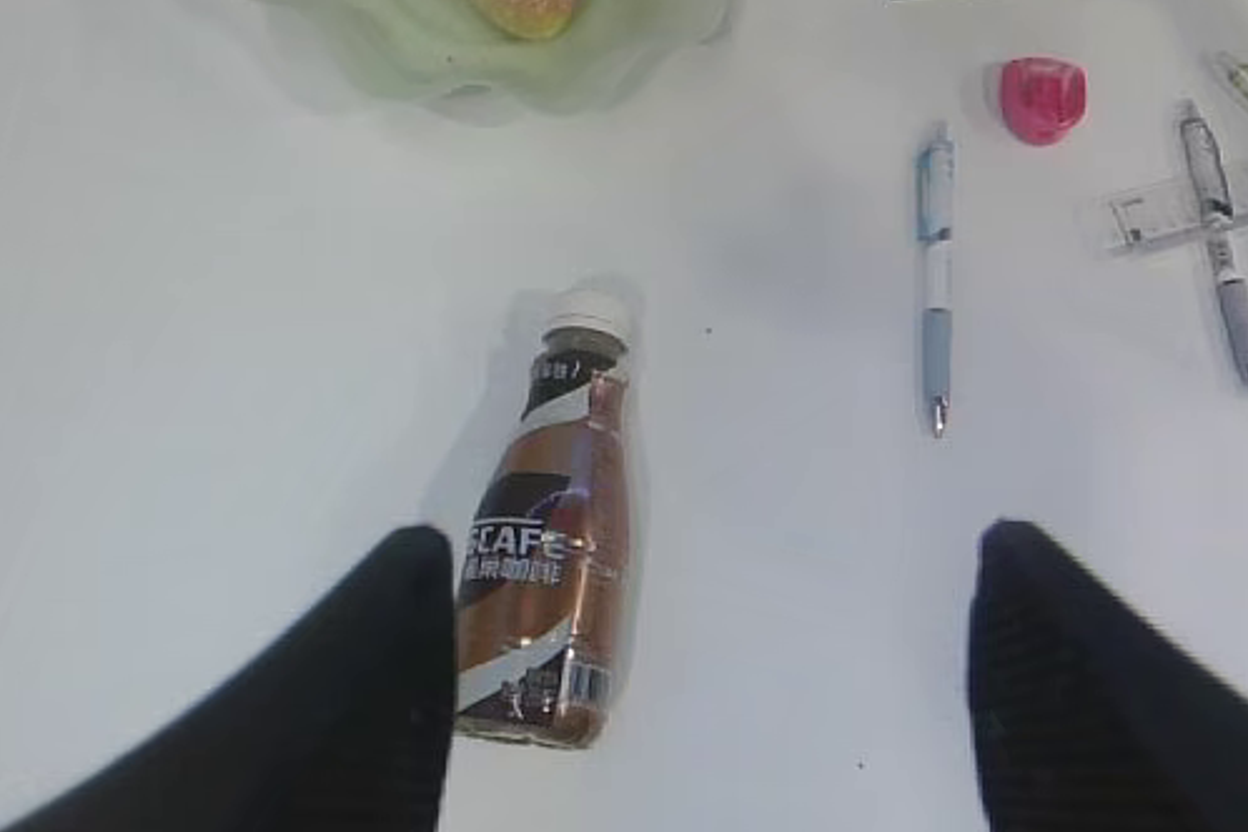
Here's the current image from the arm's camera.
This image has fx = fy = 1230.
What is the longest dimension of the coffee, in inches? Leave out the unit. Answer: 6.0
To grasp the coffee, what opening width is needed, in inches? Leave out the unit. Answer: 2.2
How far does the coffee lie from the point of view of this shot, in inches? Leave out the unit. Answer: 16.5
